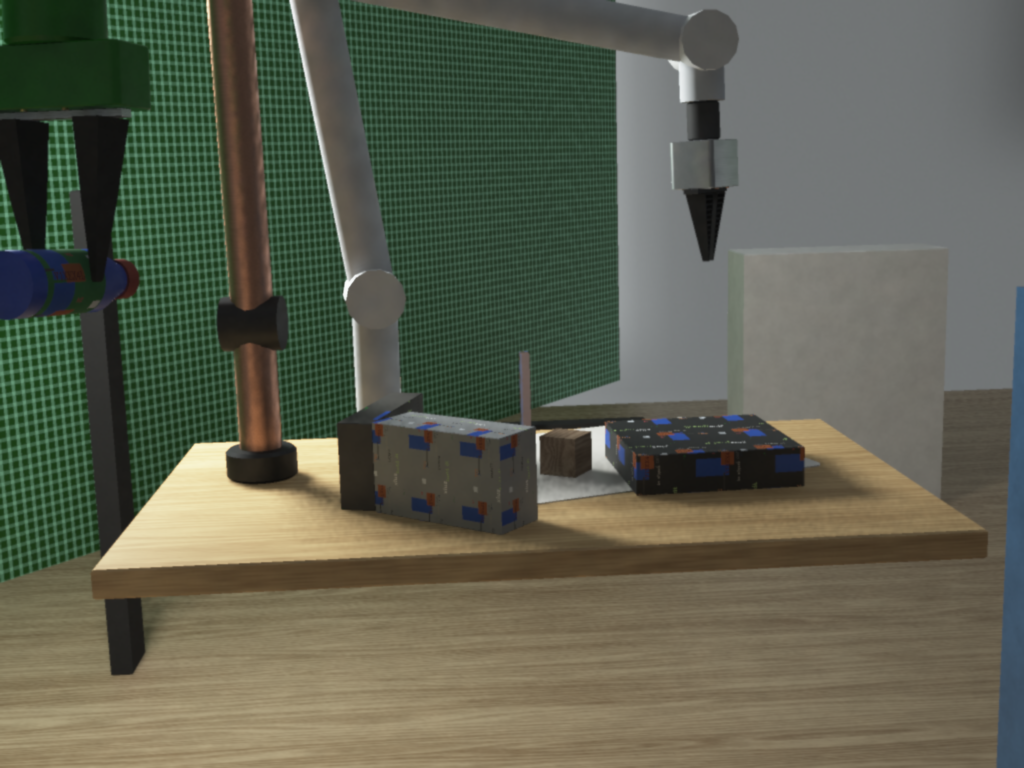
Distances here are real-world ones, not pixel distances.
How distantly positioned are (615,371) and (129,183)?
326.8 centimetres

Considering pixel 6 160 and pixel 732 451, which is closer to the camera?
pixel 6 160

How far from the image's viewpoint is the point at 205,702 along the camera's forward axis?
2866mm

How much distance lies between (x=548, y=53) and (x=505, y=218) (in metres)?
0.84

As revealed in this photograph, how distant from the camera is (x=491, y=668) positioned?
3012mm

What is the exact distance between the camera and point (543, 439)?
1.45 metres

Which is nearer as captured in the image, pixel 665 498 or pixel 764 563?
pixel 764 563

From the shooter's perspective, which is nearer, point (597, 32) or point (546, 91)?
point (597, 32)

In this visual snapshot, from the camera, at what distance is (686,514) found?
1.29 metres

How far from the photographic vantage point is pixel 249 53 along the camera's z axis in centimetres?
138.5

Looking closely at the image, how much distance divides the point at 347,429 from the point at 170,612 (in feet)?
7.62

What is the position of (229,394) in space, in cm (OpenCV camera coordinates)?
(-97.6, 3.6, 443.4)

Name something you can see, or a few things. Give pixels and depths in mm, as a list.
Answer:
- block (565, 452): 1440 mm
- bottle (59, 283): 870 mm

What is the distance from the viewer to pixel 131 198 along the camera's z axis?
4022 mm

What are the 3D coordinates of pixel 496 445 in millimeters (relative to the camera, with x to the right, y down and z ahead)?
(-15, 59, 1222)

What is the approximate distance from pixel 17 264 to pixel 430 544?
500 mm

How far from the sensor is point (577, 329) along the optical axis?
6364 mm

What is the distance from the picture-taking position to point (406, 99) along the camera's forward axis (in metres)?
5.12
